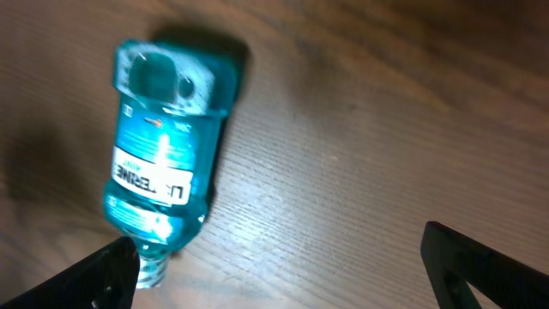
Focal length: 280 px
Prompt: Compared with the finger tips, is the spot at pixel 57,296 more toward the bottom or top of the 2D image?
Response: Bottom.

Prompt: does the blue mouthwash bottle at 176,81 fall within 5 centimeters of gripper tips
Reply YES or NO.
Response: NO.

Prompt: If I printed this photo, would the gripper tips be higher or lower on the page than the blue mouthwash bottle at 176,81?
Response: Lower.

